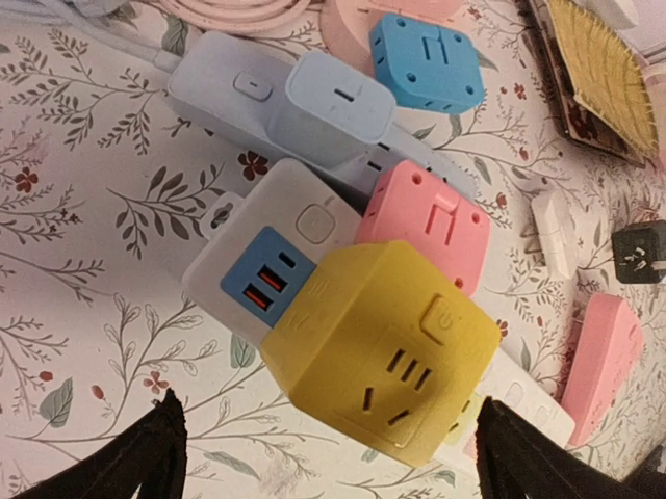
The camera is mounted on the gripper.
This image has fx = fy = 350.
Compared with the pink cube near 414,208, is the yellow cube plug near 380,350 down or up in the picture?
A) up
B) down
B
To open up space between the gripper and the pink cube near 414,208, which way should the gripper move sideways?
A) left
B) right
A
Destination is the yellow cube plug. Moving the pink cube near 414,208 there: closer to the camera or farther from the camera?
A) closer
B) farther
A
